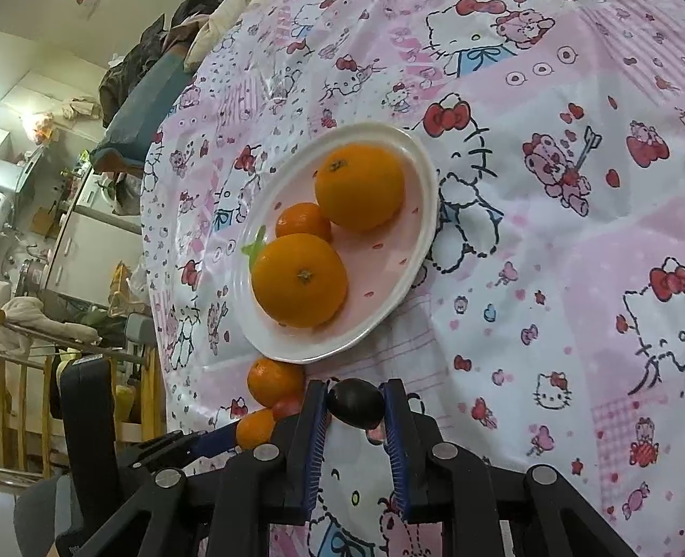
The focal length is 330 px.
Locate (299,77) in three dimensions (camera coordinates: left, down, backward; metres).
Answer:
(0.057, -0.262, -0.370)

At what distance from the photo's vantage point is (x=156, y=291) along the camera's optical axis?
484 millimetres

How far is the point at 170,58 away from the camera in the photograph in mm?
646

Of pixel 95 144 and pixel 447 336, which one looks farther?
pixel 95 144

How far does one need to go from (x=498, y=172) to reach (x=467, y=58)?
124mm

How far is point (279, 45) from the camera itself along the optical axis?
1.401 ft

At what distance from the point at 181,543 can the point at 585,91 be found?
26.5 cm

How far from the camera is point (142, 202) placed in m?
0.49

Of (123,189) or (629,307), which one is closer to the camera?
(629,307)

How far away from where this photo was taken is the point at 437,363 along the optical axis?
0.539ft

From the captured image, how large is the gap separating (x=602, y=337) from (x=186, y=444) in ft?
0.89

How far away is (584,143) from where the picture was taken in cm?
13.9

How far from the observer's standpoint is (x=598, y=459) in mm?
91

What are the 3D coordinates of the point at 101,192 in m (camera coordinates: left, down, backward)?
(2.012, -0.766, -2.157)

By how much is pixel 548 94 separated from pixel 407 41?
0.629 feet

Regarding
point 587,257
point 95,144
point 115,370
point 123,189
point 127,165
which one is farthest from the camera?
point 95,144

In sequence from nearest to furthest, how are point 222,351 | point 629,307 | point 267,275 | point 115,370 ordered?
point 629,307 → point 267,275 → point 222,351 → point 115,370

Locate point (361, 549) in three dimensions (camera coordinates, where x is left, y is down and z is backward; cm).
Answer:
(-0.9, 15.8, -14.5)

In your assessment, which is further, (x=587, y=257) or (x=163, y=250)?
(x=163, y=250)

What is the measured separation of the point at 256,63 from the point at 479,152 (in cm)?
49.4

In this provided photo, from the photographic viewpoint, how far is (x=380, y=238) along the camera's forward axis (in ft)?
0.76

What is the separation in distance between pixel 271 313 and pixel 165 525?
0.18 meters

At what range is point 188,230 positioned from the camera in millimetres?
419
